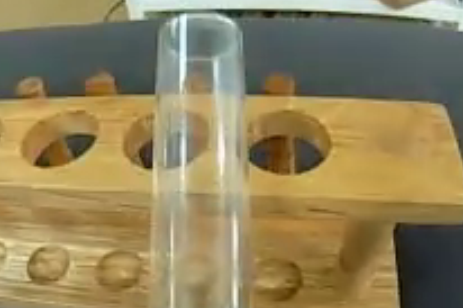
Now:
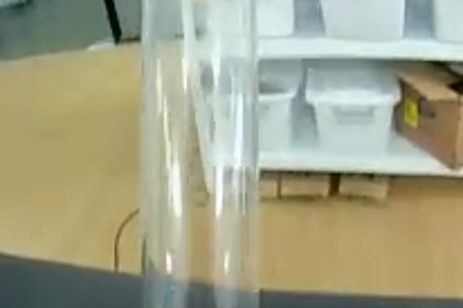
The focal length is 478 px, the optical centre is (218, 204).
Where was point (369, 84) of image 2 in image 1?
out of view
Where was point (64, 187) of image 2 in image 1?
out of view
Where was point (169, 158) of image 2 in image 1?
moved
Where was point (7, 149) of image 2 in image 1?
out of view
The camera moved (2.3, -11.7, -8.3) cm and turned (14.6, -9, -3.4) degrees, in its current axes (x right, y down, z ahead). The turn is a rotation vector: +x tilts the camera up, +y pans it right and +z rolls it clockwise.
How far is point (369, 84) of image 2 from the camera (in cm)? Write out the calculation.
In image 1: out of view, so can't triangulate
Depth by eye ≈ 146.7 cm
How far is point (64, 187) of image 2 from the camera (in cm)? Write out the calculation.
In image 1: out of view, so can't triangulate
Depth by eye ≈ 203.0 cm
